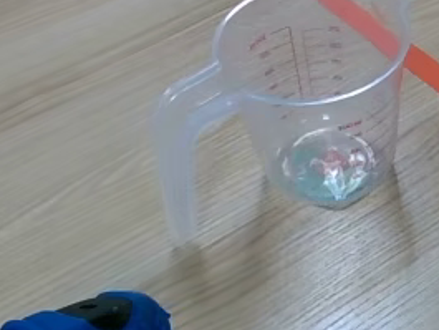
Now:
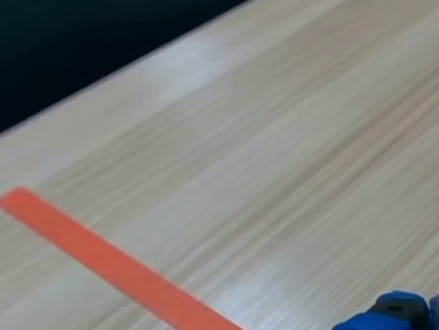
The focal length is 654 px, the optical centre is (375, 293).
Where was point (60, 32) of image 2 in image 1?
out of view
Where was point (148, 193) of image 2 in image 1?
out of view
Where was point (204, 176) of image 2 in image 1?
out of view
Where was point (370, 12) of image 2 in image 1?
out of view
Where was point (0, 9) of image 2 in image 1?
out of view
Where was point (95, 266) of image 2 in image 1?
out of view
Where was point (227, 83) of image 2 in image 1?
out of view
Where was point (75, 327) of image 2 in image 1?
out of view
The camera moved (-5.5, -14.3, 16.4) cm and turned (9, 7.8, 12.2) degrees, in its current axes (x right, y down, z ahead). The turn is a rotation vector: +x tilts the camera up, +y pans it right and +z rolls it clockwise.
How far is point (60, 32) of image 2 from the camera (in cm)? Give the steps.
In image 1: out of view, so can't triangulate
Depth ≈ 53.0 cm
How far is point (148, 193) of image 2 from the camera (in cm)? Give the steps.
In image 1: out of view, so can't triangulate
Depth ≈ 40.7 cm
